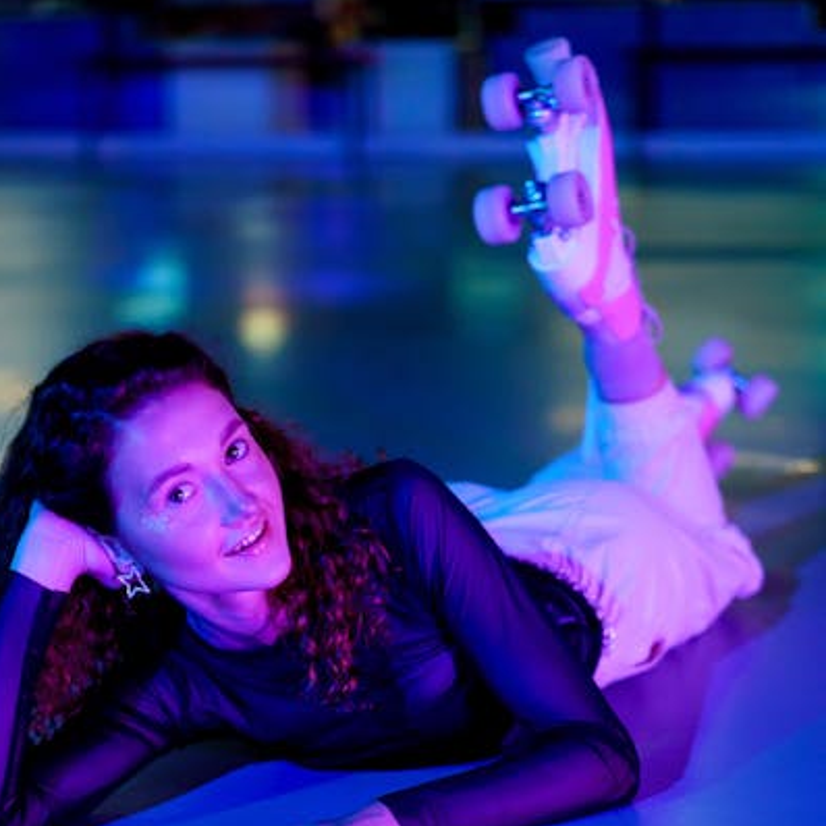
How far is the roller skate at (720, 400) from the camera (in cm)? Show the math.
Opposite edges: (775, 381), (713, 471)
True size ~ 14.6 cm
Size in the image = sqrt((775 - 713)**2 + (471 - 381)**2) = 109 px
Focal length ~ 2080 px
Depth = focal length * true size / size in the image = 2080 * 14.6 / 109 = 278.6 cm
